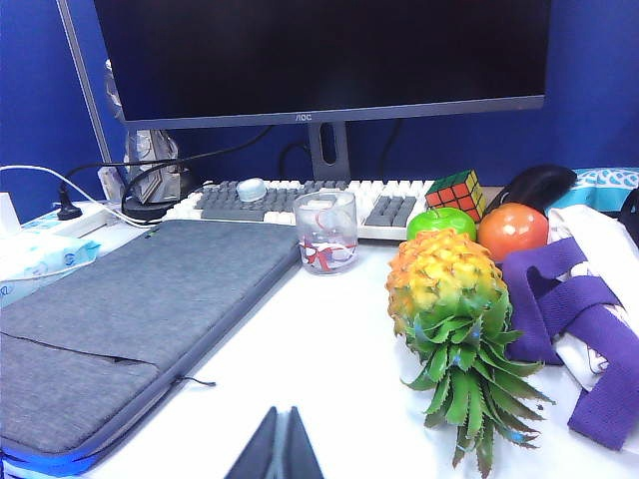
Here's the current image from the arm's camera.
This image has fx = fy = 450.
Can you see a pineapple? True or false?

True

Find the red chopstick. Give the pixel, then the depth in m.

This photo doesn't show any red chopstick.

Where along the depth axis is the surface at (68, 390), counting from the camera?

0.375 metres

